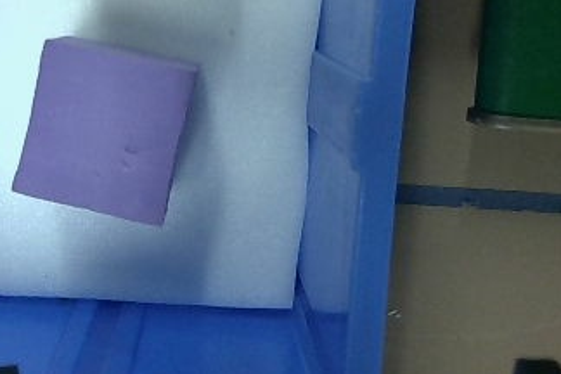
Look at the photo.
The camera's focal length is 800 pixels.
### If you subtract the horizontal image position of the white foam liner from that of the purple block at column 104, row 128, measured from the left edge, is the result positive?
no

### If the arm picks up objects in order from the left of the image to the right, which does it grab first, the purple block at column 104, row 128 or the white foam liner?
the purple block

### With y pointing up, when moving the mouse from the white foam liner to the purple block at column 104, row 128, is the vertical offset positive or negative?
negative

